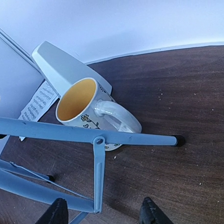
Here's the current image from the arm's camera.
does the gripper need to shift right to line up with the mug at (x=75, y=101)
No
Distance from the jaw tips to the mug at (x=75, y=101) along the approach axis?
8.8 in
